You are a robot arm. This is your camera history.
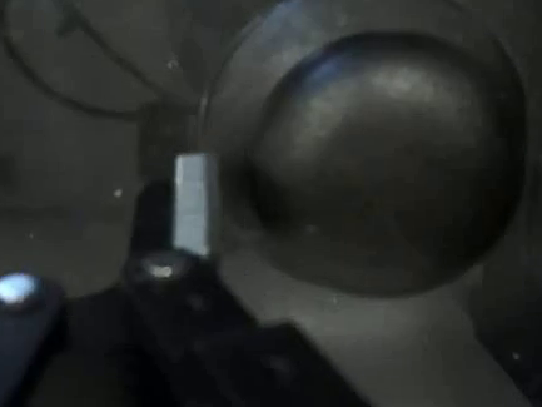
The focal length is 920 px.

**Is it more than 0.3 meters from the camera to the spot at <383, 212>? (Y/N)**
N

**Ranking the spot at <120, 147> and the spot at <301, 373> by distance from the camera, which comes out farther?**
the spot at <120, 147>

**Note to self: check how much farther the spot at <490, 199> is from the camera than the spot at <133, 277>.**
0.039 meters

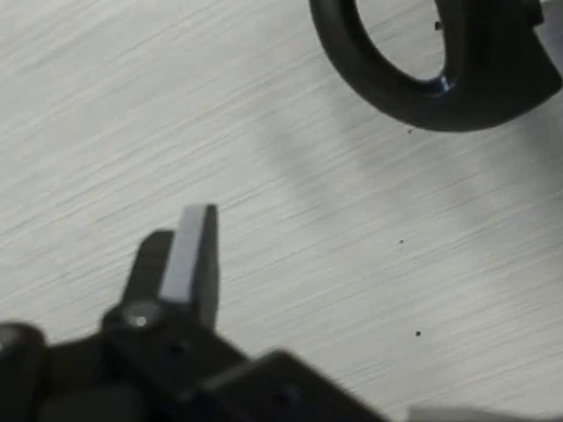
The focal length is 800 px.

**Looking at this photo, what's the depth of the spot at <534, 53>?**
0.206 meters

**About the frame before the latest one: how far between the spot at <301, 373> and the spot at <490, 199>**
0.074 meters

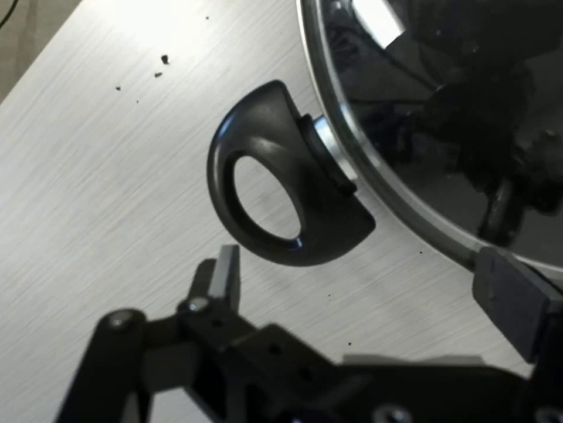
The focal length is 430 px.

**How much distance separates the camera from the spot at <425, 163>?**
0.173 meters

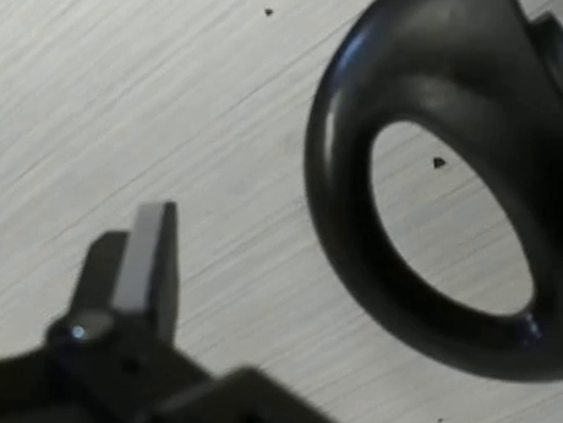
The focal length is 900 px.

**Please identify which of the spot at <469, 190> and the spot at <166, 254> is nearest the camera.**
the spot at <166, 254>

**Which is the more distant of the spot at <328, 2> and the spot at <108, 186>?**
the spot at <108, 186>

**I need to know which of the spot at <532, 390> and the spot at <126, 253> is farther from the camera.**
the spot at <532, 390>

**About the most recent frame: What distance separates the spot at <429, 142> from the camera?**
0.275 meters

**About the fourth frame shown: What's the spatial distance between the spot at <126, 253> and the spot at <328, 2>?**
0.149 meters

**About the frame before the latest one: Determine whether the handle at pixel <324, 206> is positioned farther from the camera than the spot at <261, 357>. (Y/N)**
Y

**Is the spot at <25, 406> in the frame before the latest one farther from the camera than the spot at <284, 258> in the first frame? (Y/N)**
Y

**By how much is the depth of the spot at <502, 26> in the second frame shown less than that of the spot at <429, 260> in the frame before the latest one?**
0.101 meters

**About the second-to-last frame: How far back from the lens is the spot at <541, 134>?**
0.165 meters

